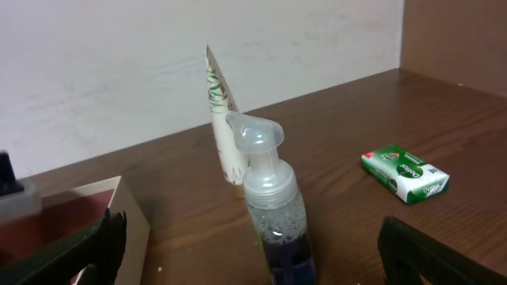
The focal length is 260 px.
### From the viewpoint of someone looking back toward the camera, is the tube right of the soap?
yes

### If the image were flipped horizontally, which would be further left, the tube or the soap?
the soap

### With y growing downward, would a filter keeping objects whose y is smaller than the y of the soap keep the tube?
yes

